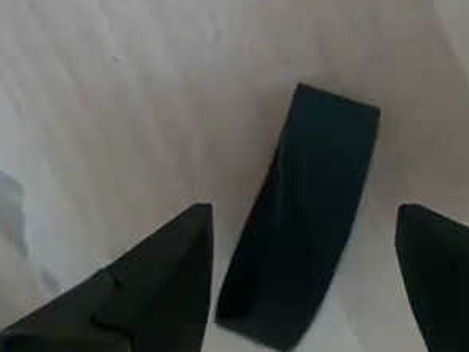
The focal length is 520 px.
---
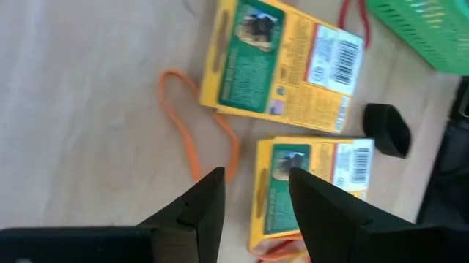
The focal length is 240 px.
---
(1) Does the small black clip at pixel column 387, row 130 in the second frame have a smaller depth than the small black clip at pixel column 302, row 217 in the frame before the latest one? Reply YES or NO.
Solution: NO
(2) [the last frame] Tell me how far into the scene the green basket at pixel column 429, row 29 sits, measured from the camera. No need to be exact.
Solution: 167 millimeters
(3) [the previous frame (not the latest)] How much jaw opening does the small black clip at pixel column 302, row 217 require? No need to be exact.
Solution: 21 millimeters
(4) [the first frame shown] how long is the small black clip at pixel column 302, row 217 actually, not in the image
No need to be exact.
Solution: 56 millimeters
